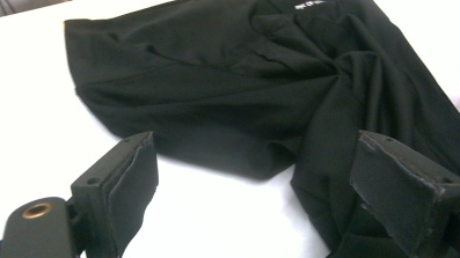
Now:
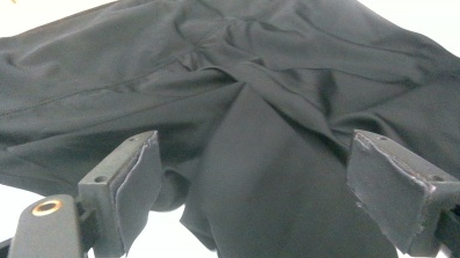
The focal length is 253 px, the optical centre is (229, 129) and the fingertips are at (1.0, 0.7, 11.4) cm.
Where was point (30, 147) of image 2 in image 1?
[155, 109]
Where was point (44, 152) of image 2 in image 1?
[168, 115]
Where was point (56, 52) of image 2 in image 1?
[150, 33]
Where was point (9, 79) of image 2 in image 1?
[118, 52]
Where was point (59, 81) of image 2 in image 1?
[157, 58]
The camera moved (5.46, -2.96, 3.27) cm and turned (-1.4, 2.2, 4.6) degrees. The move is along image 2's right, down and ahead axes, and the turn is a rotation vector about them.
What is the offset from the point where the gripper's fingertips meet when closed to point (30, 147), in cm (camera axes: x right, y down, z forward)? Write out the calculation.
Same point in image 1: (155, 109)
Lens distortion: small
Corrected for the turn = (155, 109) rotated by (1.4, -2.2, -4.6) degrees = (143, 109)
Parallax in x = 143 - 30 = 113 px
Pixels from centre = 143 - 229 = -86 px
Depth = (focal length * move right - pixels from centre * move ahead) / parallax = (253 * 5.46 - (-86) * 3.27) / 113 = (1381.38 - (-281.22)) / 113 = 1662.6 / 113 = 14.7 cm
Right of the camera = (x - centre x) * depth / focal length = (30 - 229) * 14.7 / 253 = -11.6 cm
Down from the camera = (y - centre y) * depth / focal length = (147 - 129) * 14.7 / 253 = 1.0 cm
From the fingertips = (right, down, depth) - fingertips = (-11.6, 1.0, 14.7) - (1.0, 0.7, 11.4) = (-12.6, 0.3, 3.3) cm
Would the fingertips close on that exact spot? no
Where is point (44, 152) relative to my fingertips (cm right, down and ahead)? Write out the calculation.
Same point in image 1: (168, 115)
Lens distortion: small
Corrected for the turn = (168, 115) rotated by (1.4, -2.2, -4.6) degrees = (156, 114)
Parallax in x = 156 - 44 = 112 px
Pixels from centre = 156 - 229 = -73 px
Depth = (focal length * move right - pixels from centre * move ahead) / parallax = (253 * 5.46 - (-73) * 3.27) / 112 = (1381.38 - (-238.71)) / 112 = 1620.09 / 112 = 14.5 cm
Right of the camera ~ -10.8 cm
Down from the camera ~ 1.3 cm
From the fingertips = (right, down, depth) - fingertips = (-10.8, 1.3, 14.5) - (1.0, 0.7, 11.4) = (-11.8, 0.6, 3.1) cm
Would the fingertips close on that exact spot? no
